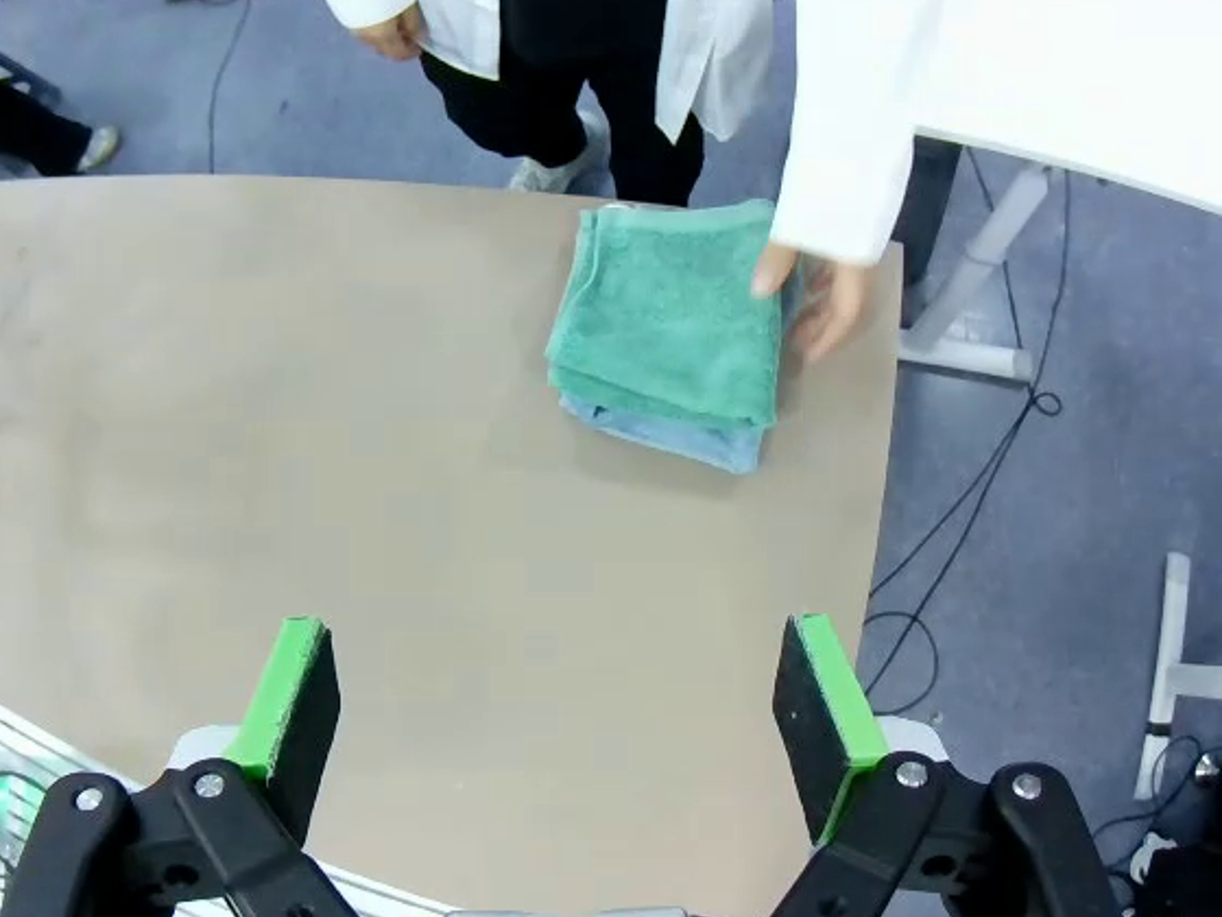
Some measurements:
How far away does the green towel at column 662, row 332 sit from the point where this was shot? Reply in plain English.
Its depth is about 55.6 centimetres.
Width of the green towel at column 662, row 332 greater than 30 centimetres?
No.
